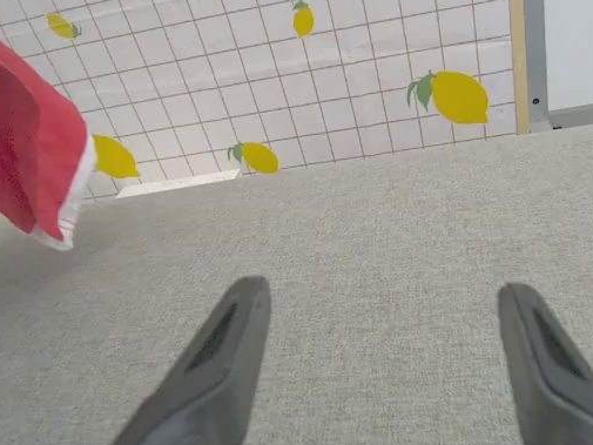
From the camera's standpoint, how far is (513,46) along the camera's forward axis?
0.733 metres

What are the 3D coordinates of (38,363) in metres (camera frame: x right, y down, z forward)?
(-0.115, 0.063, 0.269)

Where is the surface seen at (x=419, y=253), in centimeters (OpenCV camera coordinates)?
(5.9, 1.5, 27.4)

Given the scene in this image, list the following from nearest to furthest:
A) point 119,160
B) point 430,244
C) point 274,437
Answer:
point 274,437 → point 430,244 → point 119,160

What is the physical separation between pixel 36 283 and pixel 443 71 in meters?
0.599

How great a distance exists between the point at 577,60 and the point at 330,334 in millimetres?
835

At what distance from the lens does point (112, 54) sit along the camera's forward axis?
33.60 inches

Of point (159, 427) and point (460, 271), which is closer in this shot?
point (159, 427)

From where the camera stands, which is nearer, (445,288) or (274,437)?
(274,437)

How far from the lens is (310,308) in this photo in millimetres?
258

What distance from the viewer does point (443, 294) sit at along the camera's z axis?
24.5 centimetres

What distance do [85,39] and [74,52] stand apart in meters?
0.027

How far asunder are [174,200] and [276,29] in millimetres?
460

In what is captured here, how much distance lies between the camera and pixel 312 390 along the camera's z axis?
8.60 inches

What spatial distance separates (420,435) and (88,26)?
0.800 metres

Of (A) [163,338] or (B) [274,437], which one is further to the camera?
(A) [163,338]

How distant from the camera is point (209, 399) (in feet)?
0.271

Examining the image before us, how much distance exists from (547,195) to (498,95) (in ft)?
1.720

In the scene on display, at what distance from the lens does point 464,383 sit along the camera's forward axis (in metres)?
0.204

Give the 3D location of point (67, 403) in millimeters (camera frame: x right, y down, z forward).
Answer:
(-91, 73, 239)

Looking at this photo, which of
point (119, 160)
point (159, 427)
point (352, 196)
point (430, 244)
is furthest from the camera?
point (119, 160)

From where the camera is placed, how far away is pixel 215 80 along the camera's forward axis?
844 millimetres

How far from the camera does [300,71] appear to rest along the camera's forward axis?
0.811 meters
